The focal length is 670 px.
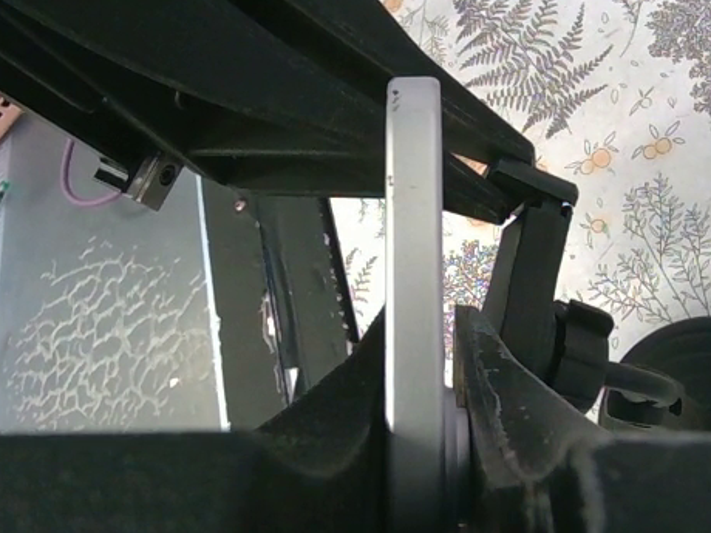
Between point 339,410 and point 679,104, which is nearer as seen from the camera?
point 339,410

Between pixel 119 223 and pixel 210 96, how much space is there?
0.606 meters

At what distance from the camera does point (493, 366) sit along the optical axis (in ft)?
0.334

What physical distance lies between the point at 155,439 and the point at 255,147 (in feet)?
0.435

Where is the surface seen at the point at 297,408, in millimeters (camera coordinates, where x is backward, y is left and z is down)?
(-91, 7, 19)

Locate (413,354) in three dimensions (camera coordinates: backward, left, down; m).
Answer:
(-0.085, -0.008, 0.011)

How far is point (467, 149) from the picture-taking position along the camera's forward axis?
0.154 meters

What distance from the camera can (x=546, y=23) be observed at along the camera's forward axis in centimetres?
43.6

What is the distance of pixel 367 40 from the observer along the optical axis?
0.140 meters

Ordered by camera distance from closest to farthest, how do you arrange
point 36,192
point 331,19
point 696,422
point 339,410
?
point 339,410 < point 331,19 < point 696,422 < point 36,192

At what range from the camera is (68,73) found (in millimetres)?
137

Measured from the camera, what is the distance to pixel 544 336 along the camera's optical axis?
0.522ft

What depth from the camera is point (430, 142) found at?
0.297 feet

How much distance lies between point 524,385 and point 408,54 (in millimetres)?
82

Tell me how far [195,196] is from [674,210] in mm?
425

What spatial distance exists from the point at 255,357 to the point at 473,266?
0.189 metres

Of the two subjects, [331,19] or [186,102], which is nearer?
[331,19]

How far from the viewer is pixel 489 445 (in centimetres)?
7.4

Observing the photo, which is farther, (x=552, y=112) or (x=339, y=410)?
(x=552, y=112)

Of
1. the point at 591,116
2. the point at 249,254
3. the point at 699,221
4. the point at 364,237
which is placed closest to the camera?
the point at 699,221

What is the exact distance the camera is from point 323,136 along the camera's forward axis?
0.472 ft

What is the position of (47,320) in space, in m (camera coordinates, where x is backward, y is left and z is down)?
(-0.731, 0.312, 0.054)
